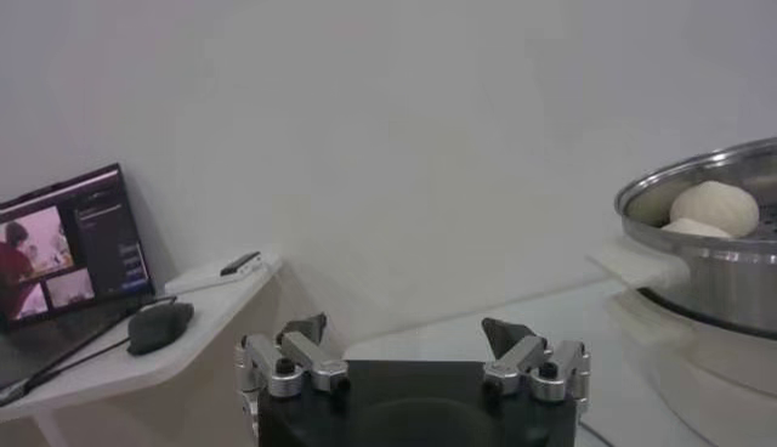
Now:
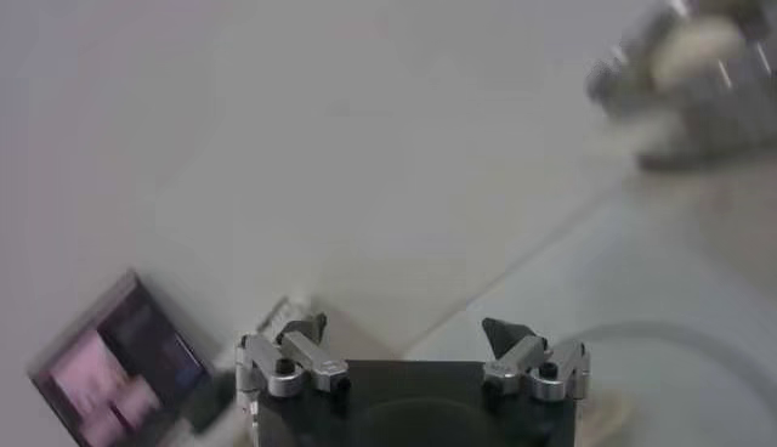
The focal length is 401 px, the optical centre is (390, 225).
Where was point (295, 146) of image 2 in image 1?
[328, 117]
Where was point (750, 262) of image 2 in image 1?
[680, 406]
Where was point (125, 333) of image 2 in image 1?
[85, 217]
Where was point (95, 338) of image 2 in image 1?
[51, 208]
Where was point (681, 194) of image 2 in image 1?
[656, 332]
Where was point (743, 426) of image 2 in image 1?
out of view
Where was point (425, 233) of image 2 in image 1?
[410, 248]
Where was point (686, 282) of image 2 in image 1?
[620, 396]
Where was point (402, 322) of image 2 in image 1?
[354, 317]
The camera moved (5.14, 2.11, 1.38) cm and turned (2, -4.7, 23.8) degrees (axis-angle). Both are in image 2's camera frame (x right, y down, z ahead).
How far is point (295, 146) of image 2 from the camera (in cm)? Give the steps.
Same point in image 1: (328, 117)
Lens distortion: small
Corrected for the turn = (328, 117) rotated by (-2, 4.7, -23.8) degrees = (326, 160)
Shift in x = 326 − 295 = 31 px
Pixels from centre = 326 − 390 = -64 px
Depth = (focal length × move right − pixels from centre × move ahead) ÷ shift = (401 × 5.14 − (-64) × 1.38) ÷ 31 = (2061.14 − (-88.32)) ÷ 31 = 2149.46 ÷ 31 = 69.3 cm
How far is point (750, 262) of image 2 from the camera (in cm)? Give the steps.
Same point in image 1: (680, 406)
Lens distortion: small
Corrected for the turn = (680, 406) rotated by (-2, 4.7, -23.8) degrees = (794, 285)
Shift in x = 794 − 750 = 44 px
Pixels from centre = 794 − 390 = 404 px
Depth = (focal length × move right − pixels from centre × move ahead) ÷ shift = (401 × 5.14 − 404 × 1.38) ÷ 44 = (2061.14 − 557.52) ÷ 44 = 1503.62 ÷ 44 = 34.2 cm
